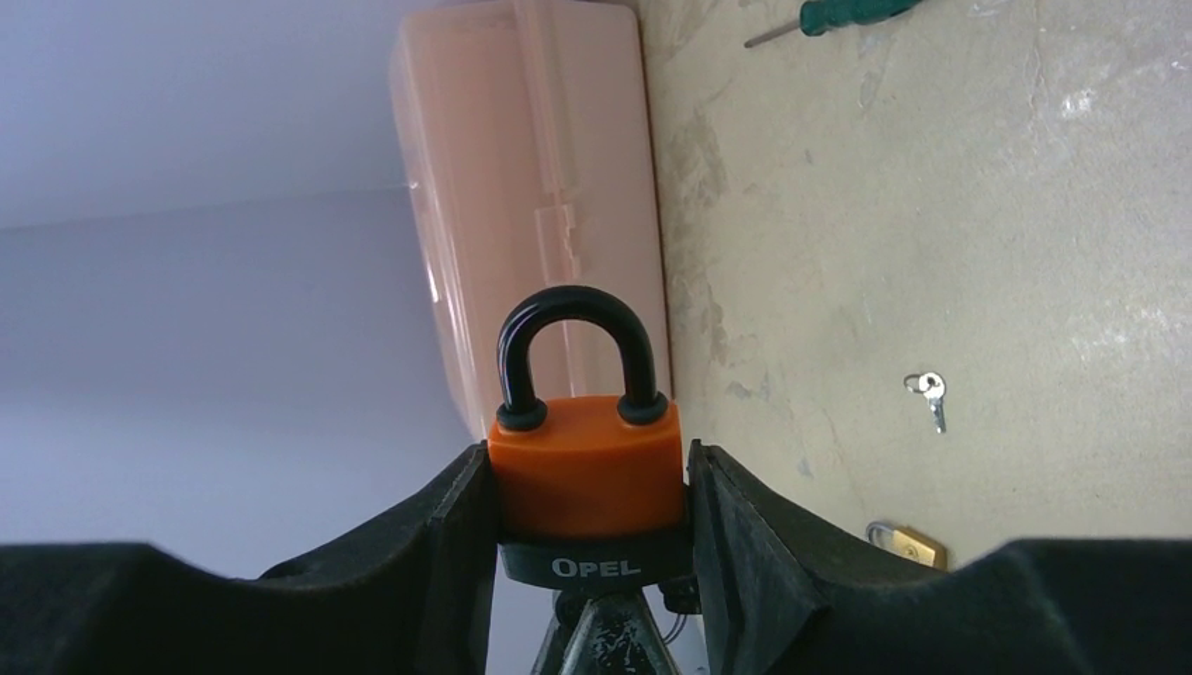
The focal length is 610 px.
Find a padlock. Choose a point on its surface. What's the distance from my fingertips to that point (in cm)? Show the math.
Where the fingertips would meet: pixel (599, 454), depth ~ 14.8 cm
Padlock: pixel (585, 450), depth ~ 12.8 cm
Forward = object depth - fingertip depth = 12.8 - 14.8 = -2.0 cm
Right of the fingertips ~ -0.3 cm
Down from the fingertips ~ -0.4 cm
Distance = sqrt(forward**2 + right**2 + down**2) = sqrt((-2.0)**2 + (-0.3)**2 + (-0.4)**2) = 2.1 cm
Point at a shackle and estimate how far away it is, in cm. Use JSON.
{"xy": [560, 303], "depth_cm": 12.1}
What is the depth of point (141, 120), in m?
0.625
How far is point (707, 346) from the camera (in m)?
0.576
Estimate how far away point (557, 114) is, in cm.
52.5
